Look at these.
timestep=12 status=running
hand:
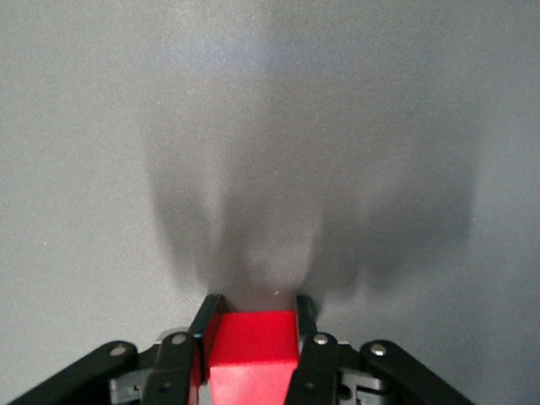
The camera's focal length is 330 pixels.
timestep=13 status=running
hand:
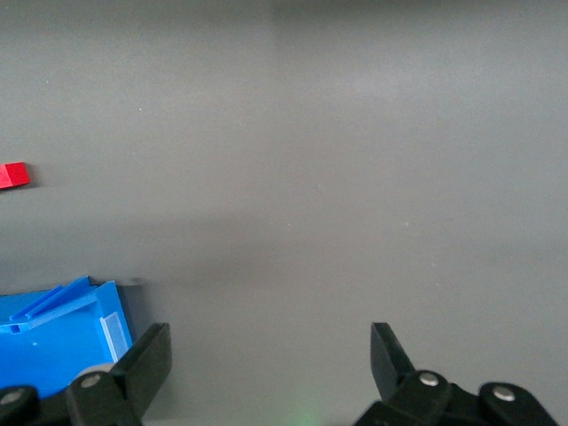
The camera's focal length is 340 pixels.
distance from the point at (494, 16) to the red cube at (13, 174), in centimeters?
75.2 cm
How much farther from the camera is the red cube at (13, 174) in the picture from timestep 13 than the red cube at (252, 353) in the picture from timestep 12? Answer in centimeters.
41.5 cm
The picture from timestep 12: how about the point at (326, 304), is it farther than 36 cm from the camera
nope
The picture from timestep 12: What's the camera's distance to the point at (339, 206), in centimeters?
14.0 cm
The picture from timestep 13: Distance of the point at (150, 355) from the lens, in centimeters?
13.0 cm
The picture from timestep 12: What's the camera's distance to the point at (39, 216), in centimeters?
14.5 cm
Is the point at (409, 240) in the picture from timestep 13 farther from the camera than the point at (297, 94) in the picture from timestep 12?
yep
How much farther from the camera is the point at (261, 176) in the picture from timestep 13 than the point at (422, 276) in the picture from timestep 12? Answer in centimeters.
39.8 cm
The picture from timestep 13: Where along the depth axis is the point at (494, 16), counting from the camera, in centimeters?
47.2 cm
